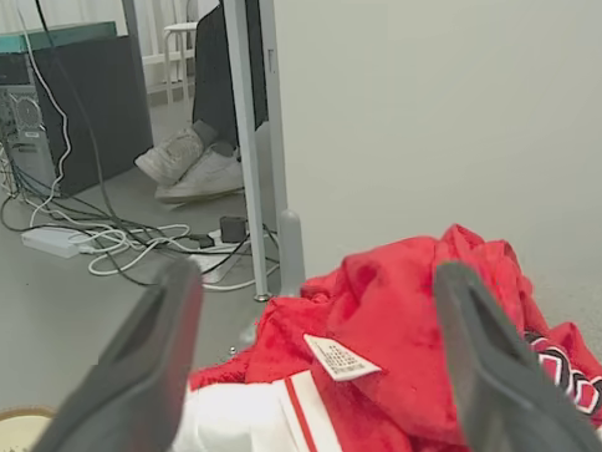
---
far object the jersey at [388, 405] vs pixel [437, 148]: pixel [437, 148]
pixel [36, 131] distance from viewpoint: 1.83m
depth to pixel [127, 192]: 1.94m
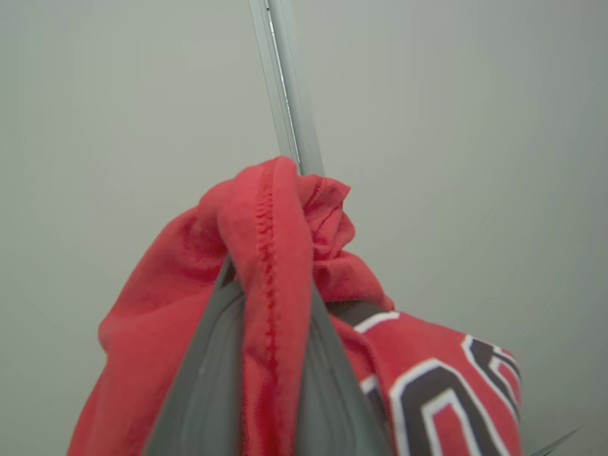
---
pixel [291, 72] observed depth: 0.51m
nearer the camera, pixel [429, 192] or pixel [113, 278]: pixel [113, 278]
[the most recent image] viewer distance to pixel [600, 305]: 0.75m
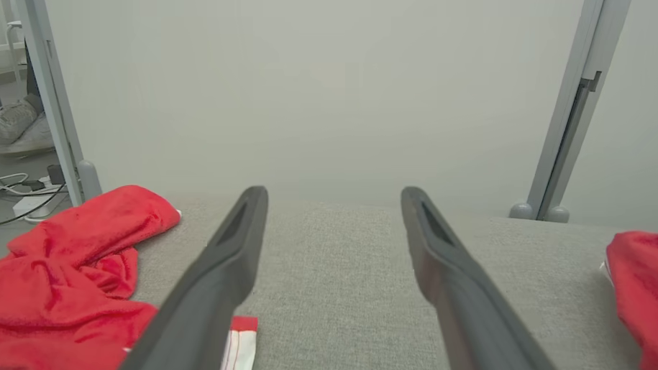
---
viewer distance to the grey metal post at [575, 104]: 0.59m
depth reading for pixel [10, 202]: 1.14m
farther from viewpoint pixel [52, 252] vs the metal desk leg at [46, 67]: the metal desk leg at [46, 67]
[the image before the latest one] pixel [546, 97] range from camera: 0.65m
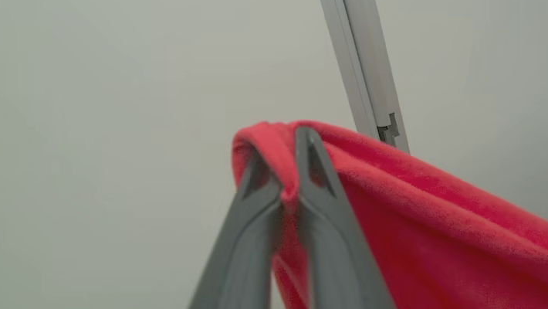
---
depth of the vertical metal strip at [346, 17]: 0.42m
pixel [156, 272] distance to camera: 0.46m
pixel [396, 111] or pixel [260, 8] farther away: pixel [396, 111]
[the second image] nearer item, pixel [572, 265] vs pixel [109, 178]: pixel [109, 178]
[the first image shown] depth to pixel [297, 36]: 0.92m
